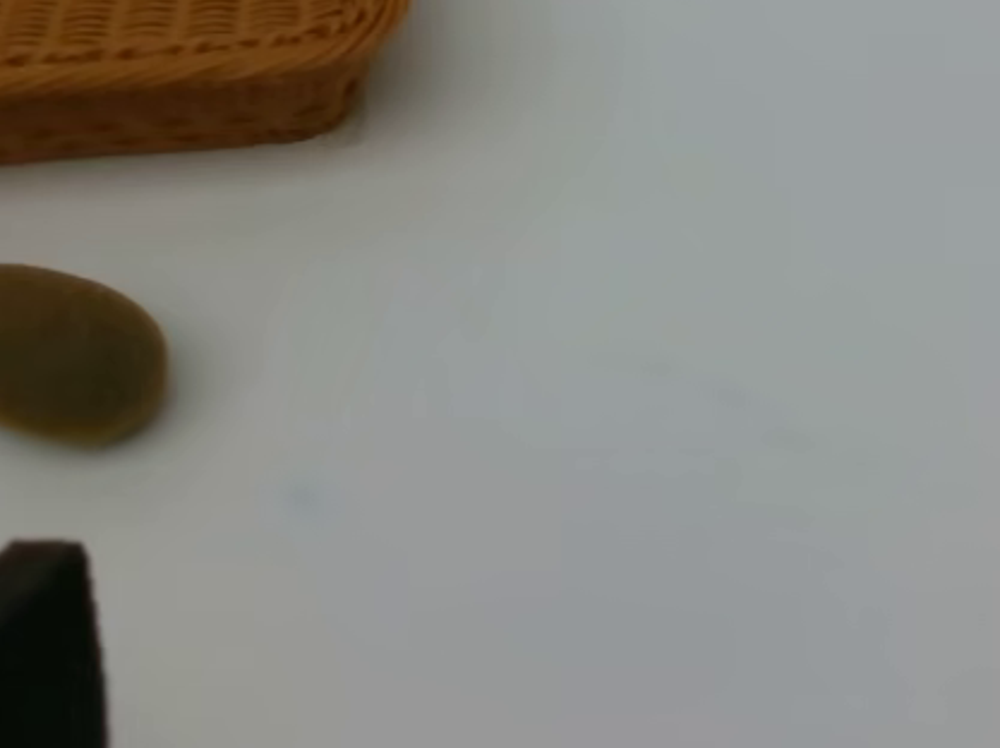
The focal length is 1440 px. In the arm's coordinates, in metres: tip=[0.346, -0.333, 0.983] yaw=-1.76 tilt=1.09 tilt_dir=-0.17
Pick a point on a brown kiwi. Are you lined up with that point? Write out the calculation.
Brown kiwi: at (37, 348)
Going straight down, the gripper lands: below the picture
Error right in the picture ~ -0.169 m
Error up in the picture ~ 0.199 m
Picture right, in the arm's axes = (cos(yaw), sin(yaw)) = (cos(-1.76), sin(-1.76)) = (-0.188, -0.982)
Picture up, in the arm's axes = (-sin(yaw), cos(yaw)) = (0.982, -0.188)
Move = error right * picture right + error up * picture up = -0.169 * (-0.188, -0.982) + 0.199 * (0.982, -0.188) = (0.227, 0.129) m
Target = tip + move = (0.346, -0.333) + (0.227, 0.129) = (0.573, -0.204) m
Distance to move = sqrt(0.227**2 + 0.129**2) = 0.261 m
Lined up (within 0.02 m)? 0.261 >= 0.02, so no
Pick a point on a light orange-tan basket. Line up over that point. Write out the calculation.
Light orange-tan basket: at (82, 97)
Going straight down, the gripper lands: below the picture
Error right in the picture ~ -0.179 m
Error up in the picture ~ 0.308 m
Picture right, in the arm's axes = (cos(yaw), sin(yaw)) = (cos(-1.76), sin(-1.76)) = (-0.188, -0.982)
Picture up, in the arm's axes = (-sin(yaw), cos(yaw)) = (0.982, -0.188)
Move = error right * picture right + error up * picture up = -0.179 * (-0.188, -0.982) + 0.308 * (0.982, -0.188) = (0.336, 0.118) m
Target = tip + move = (0.346, -0.333) + (0.336, 0.118) = (0.682, -0.215) m
Distance to move = sqrt(0.336**2 + 0.118**2) = 0.356 m
Lined up to begin with (within 0.02 m)? 0.356 >= 0.02, so no
